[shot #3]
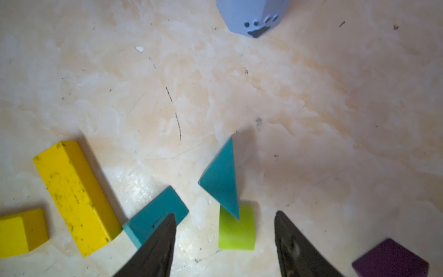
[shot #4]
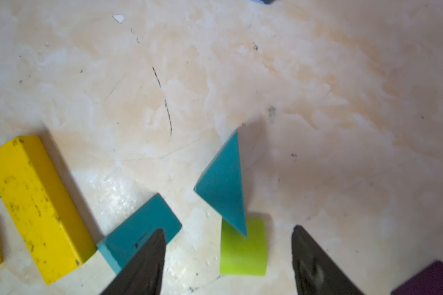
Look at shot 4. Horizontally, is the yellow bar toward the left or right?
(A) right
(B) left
(B)
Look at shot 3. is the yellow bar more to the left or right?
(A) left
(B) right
(A)
